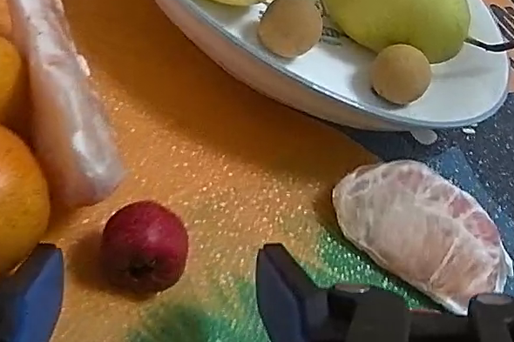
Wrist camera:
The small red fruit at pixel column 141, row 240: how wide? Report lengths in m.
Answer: approx. 0.024 meters
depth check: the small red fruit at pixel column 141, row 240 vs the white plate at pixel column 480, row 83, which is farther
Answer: the white plate
